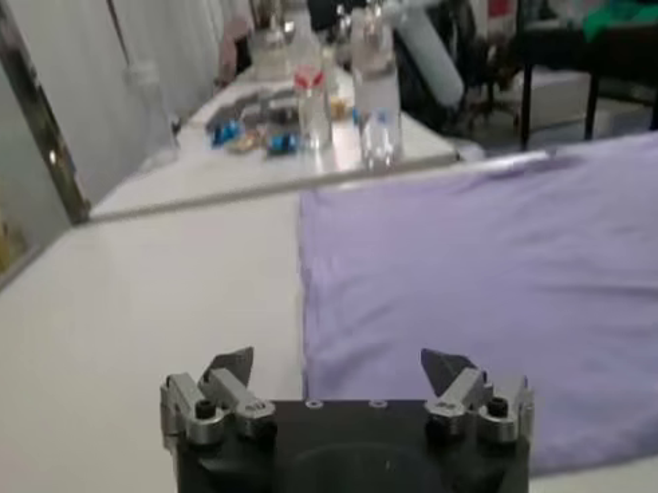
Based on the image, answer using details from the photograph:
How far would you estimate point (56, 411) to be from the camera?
27.1 centimetres

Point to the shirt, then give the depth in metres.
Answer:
(525,282), 0.323 metres

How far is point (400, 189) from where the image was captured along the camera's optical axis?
491 millimetres

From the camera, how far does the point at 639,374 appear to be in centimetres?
24.3

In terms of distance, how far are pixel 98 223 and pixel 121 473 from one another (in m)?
0.38

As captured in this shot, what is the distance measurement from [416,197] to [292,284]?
0.18 m

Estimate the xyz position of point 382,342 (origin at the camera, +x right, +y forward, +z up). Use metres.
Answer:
(0.034, 0.284, -0.061)

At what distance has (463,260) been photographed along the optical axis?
0.36 meters

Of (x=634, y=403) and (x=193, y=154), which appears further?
(x=193, y=154)

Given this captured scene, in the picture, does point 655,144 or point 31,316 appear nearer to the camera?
point 31,316

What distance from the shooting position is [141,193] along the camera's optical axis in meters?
0.59

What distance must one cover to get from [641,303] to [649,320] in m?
0.02

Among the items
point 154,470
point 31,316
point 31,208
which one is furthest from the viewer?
point 31,208

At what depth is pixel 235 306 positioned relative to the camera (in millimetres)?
346

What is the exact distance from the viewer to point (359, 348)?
281mm

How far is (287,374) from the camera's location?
0.28 m

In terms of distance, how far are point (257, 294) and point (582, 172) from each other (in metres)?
0.36

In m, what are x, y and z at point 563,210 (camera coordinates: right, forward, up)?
(0.210, 0.405, 0.032)
